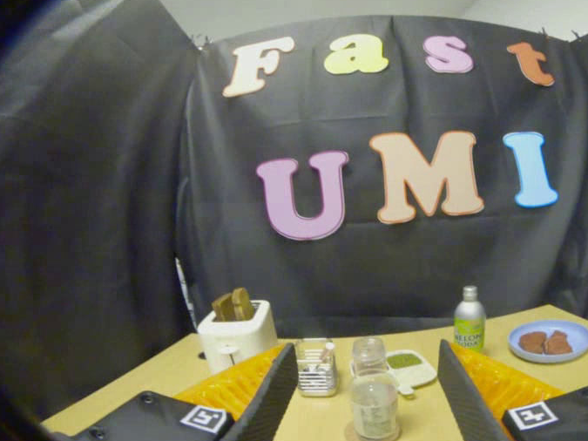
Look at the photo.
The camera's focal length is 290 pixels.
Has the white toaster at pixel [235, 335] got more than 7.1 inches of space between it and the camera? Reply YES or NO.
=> YES
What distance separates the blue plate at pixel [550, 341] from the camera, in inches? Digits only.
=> 14
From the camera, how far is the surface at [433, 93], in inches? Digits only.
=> 31
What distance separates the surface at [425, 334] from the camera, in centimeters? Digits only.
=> 60
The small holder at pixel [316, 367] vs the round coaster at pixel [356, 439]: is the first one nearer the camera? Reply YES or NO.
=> NO
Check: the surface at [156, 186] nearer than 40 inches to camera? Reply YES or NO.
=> YES
